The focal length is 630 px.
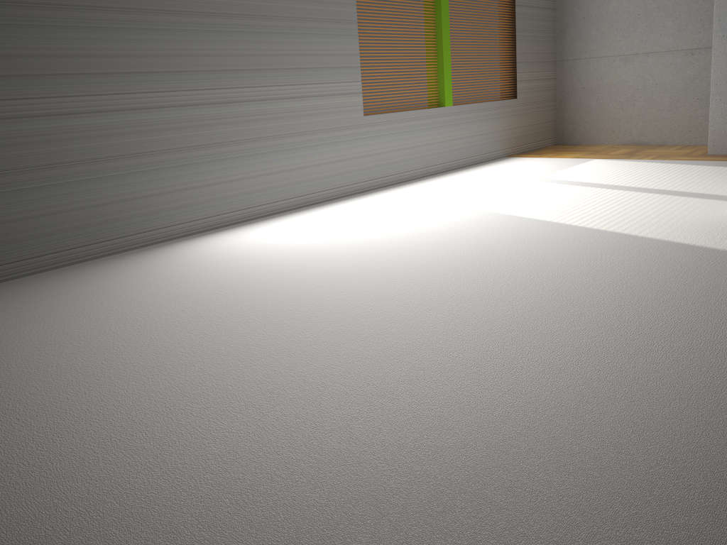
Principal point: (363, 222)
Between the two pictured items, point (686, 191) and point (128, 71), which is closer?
point (128, 71)

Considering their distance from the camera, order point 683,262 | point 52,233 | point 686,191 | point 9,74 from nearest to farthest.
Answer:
point 683,262
point 9,74
point 52,233
point 686,191

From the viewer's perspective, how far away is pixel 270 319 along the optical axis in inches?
100

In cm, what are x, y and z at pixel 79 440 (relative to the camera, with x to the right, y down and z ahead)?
(-78, 60, 171)

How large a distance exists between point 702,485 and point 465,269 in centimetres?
174

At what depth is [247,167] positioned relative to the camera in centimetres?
457

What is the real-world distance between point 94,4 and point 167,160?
1006 millimetres

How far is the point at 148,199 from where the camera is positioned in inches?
157

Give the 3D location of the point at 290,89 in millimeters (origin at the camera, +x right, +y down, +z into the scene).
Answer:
(-564, -1022, 4813)

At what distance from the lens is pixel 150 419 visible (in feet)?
5.90

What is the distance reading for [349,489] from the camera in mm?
1421

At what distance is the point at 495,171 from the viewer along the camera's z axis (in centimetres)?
631

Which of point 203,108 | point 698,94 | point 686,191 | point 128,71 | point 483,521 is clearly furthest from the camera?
point 698,94

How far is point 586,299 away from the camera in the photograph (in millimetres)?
2517

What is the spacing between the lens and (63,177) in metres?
3.59

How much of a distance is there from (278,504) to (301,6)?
414cm

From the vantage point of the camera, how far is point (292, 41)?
4.79m

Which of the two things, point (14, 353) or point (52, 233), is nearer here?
point (14, 353)

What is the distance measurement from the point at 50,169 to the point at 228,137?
1.24m

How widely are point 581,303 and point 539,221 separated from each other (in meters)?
1.54

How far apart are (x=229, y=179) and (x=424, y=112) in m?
2.42

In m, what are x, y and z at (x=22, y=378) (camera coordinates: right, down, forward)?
(-1.16, 0.53, 2.14)

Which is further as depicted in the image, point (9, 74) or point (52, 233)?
point (52, 233)
